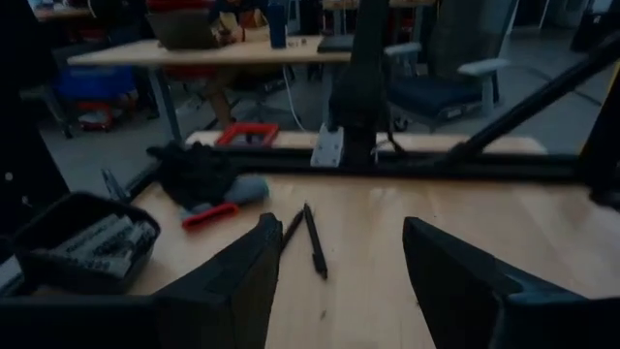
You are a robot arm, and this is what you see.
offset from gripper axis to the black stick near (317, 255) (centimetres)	left 0.5, down 16.0
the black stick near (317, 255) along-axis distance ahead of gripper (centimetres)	22.3
